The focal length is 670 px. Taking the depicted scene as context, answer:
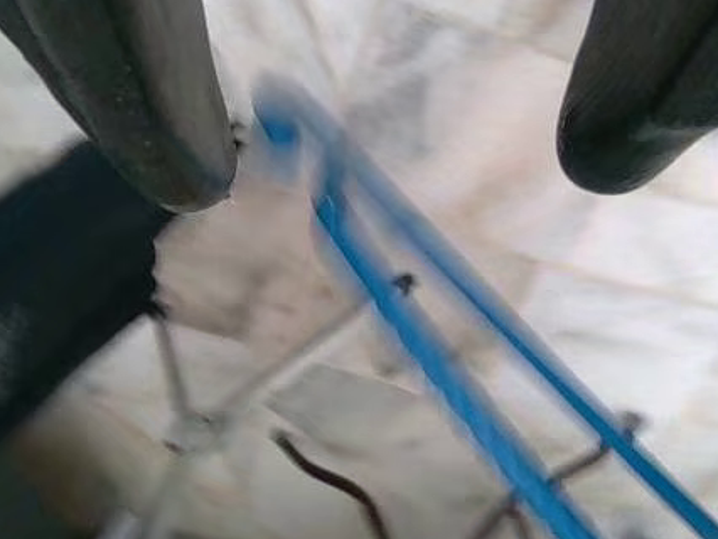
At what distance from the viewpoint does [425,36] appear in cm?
79.6

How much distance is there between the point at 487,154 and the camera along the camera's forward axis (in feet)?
2.795

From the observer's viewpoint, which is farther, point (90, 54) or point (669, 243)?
point (669, 243)

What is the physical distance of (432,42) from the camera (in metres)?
0.798

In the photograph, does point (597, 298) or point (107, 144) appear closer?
point (107, 144)

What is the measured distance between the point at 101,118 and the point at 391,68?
795mm

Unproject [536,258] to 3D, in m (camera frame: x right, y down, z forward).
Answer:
(0.240, -0.016, 0.906)

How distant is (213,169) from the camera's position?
89mm

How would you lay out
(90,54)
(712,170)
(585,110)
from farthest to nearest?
(712,170), (585,110), (90,54)

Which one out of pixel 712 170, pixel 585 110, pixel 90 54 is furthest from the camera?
pixel 712 170

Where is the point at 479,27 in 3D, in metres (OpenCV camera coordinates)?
(0.142, -0.287, 0.776)

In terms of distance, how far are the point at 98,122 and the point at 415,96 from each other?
2.617ft

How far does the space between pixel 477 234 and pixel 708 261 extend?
29.4cm

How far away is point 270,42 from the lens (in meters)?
0.848

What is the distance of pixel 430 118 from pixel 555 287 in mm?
290

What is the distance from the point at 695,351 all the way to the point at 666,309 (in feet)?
0.256

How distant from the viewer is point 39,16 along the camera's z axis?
6.0 cm

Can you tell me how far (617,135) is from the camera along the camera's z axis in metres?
0.086

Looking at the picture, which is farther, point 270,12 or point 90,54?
point 270,12

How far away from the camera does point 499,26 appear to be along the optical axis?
770 millimetres

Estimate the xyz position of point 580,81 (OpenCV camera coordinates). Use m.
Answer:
(0.031, -0.027, 0.093)

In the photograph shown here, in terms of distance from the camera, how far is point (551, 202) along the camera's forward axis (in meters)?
0.862
